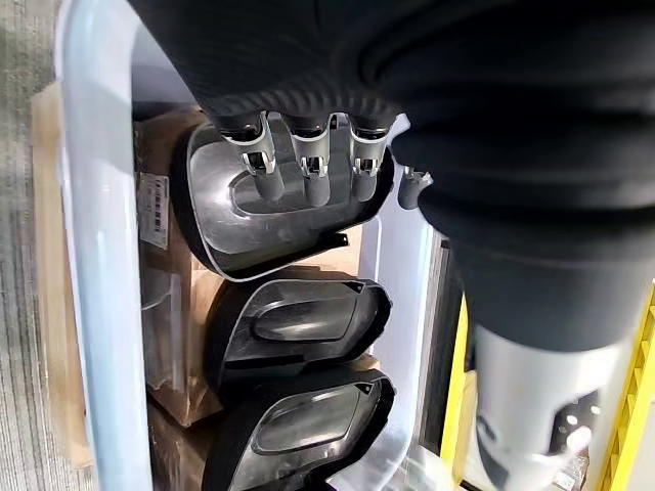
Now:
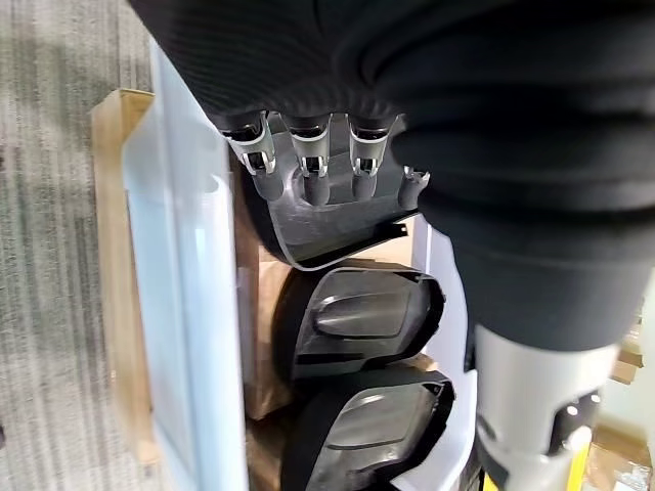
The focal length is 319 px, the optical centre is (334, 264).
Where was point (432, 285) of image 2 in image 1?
[379, 292]
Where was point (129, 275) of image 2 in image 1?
[62, 274]
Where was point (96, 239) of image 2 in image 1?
[33, 233]
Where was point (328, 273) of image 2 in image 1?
[265, 282]
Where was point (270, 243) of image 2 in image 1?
[200, 252]
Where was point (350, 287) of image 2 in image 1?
[291, 294]
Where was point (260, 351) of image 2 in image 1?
[190, 358]
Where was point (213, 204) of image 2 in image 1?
[115, 220]
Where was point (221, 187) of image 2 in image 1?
[125, 204]
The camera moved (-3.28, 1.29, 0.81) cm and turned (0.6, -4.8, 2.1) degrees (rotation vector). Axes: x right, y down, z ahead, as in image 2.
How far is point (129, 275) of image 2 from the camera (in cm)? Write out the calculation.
In image 1: (62, 274)
Lens distortion: small
Corrected for the turn = (62, 274) rotated by (-0.6, 4.8, -2.1) degrees = (106, 285)
Parallax in x = 106 - 129 = -23 px
Pixels from centre = 106 - 334 = -228 px
Depth = (focal length · move right - pixels from centre · move ahead) / parallax = (319 · (-3.28) - (-228) · 0.81) / (-23) = (-1046.32 - (-184.68)) / (-23) = -861.64 / (-23) = 37.5 cm
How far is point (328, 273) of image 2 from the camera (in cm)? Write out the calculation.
In image 1: (265, 282)
Lens distortion: small
Corrected for the turn = (265, 282) rotated by (-0.6, 4.8, -2.1) degrees = (293, 287)
Parallax in x = 293 - 328 = -35 px
Pixels from centre = 293 - 334 = -41 px
Depth = (focal length · move right - pixels from centre · move ahead) / parallax = (319 · (-3.28) - (-41) · 0.81) / (-35) = (-1046.32 - (-33.21)) / (-35) = -1013.11 / (-35) = 28.9 cm
